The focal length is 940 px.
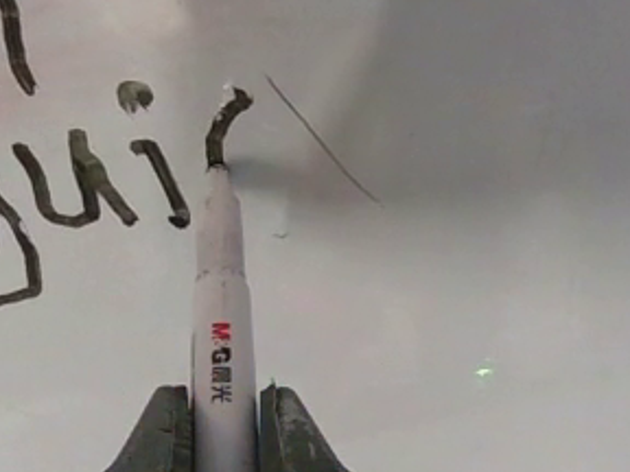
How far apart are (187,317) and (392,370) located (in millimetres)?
48

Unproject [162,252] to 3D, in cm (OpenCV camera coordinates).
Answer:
(-3.1, 0.3, 19.0)

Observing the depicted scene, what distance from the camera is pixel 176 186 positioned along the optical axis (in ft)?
0.587

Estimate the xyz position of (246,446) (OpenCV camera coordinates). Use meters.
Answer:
(-0.008, 0.026, 0.112)

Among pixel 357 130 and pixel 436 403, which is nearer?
pixel 357 130

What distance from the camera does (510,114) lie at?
169 mm

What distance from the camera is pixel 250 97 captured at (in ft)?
0.547

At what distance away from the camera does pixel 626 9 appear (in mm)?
157

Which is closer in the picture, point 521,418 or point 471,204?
point 471,204

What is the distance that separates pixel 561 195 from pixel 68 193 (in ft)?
0.306

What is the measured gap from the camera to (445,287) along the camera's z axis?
195 millimetres

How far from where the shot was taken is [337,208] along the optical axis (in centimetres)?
18.3

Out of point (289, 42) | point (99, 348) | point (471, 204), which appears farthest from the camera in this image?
point (99, 348)

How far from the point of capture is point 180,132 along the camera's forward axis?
17.1 centimetres

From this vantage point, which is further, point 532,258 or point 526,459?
point 526,459

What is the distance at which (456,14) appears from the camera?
0.516 feet

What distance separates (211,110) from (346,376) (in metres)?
0.074

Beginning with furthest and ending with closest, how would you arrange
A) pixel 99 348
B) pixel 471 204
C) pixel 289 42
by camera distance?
pixel 99 348
pixel 471 204
pixel 289 42

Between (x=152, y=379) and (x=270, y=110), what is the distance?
77 mm

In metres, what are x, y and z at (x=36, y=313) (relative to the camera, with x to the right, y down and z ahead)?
(-0.061, 0.017, 0.200)

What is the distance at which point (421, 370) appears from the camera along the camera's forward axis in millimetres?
212

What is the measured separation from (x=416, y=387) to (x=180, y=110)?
8.8 cm

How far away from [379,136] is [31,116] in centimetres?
6.3
